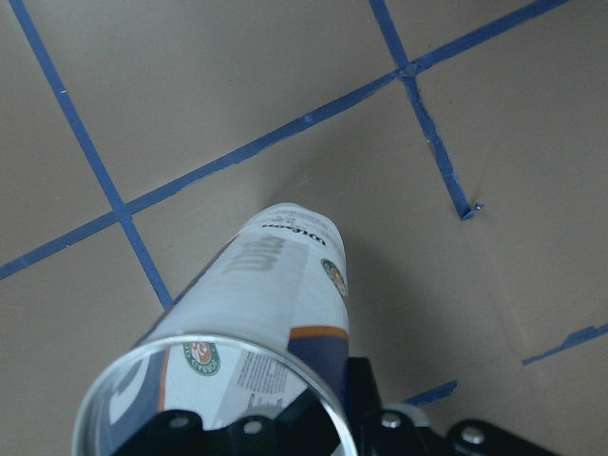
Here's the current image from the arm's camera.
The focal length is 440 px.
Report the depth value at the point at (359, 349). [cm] 35.4 cm
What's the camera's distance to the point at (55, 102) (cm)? 34.4 cm
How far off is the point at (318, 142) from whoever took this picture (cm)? 33.2 cm
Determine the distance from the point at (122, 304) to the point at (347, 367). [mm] 270 mm
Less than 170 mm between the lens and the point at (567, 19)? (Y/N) N
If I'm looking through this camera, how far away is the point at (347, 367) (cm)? 15.5 cm
